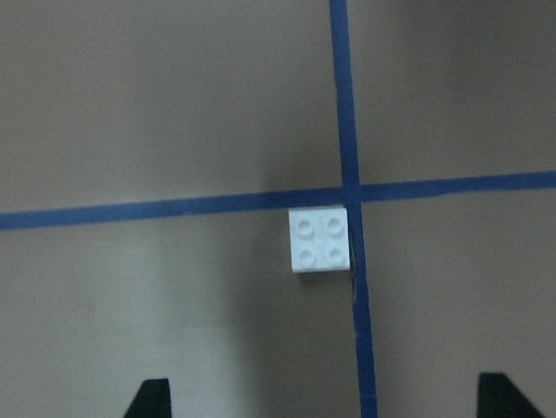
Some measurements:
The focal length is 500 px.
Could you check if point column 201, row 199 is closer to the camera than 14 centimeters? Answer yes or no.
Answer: no
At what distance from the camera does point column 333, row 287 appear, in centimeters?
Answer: 30 centimeters
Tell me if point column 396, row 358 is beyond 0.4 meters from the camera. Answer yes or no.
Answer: no
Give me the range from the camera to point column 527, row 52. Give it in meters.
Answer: 0.29 meters
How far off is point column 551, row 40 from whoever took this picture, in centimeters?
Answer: 29 centimeters
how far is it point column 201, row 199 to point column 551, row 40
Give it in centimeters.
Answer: 22 centimeters
